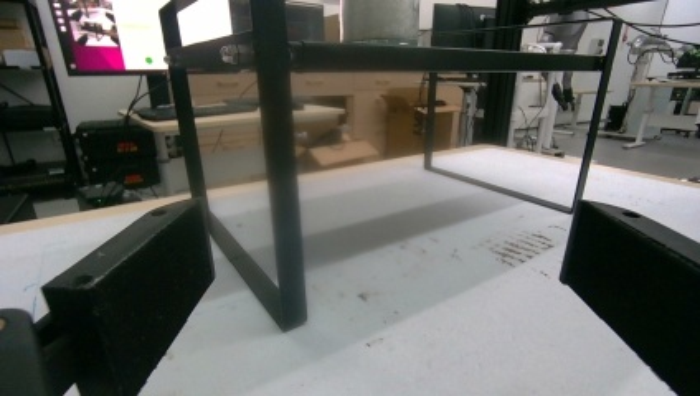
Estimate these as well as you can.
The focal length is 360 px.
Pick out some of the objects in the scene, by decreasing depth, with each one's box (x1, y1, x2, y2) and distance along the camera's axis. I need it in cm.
- white desk: [622, 79, 700, 148]; 378.5 cm
- white desk: [438, 79, 485, 147]; 262.3 cm
- black storage case: [76, 119, 160, 188]; 237.1 cm
- black metal frame rack: [0, 0, 83, 193]; 236.2 cm
- black storage case: [0, 104, 54, 130]; 222.1 cm
- white desk: [0, 147, 700, 396]; 24.4 cm
- black metal frame rack: [160, 0, 621, 330]; 14.7 cm

